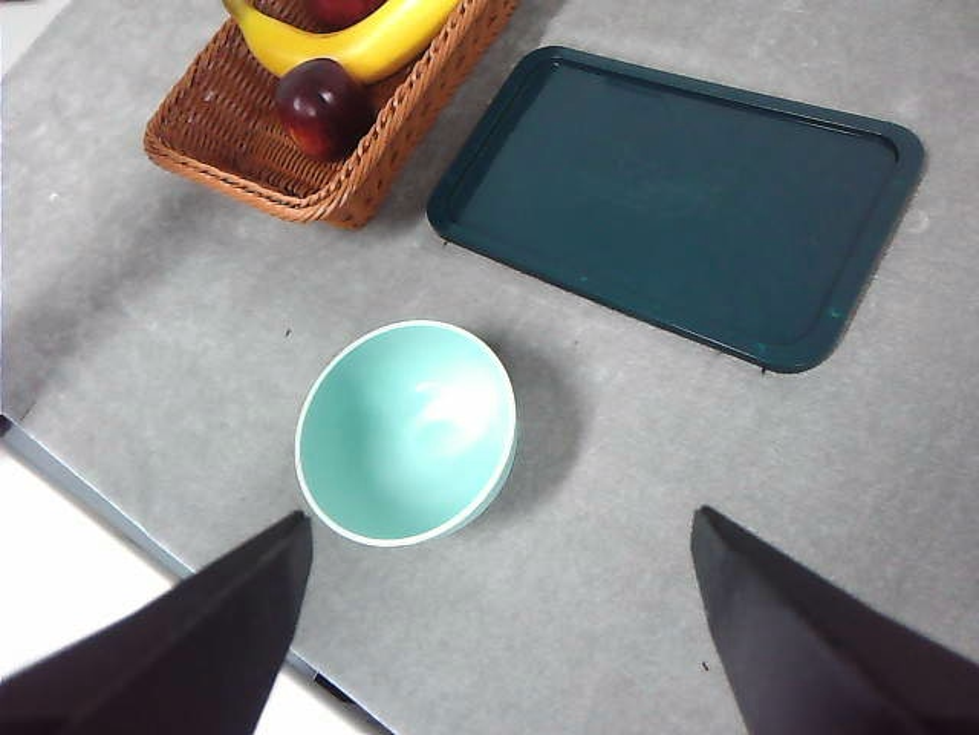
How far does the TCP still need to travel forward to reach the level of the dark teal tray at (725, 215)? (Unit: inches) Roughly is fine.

12 in more.

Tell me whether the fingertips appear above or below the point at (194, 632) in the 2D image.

In the 2D image, the fingertips are above the point at (194, 632).

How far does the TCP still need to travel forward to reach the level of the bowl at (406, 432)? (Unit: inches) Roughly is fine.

10 in more.

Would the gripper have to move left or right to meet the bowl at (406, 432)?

Left, no doubt.

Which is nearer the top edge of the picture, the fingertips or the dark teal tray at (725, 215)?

The dark teal tray at (725, 215) is closer to the top edge than the fingertips.

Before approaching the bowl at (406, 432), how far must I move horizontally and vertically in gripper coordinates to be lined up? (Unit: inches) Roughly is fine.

It's 2 in to the left and 4 in down.

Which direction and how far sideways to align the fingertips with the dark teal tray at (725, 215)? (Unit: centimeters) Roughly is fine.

I'd say 13 cm to the right.

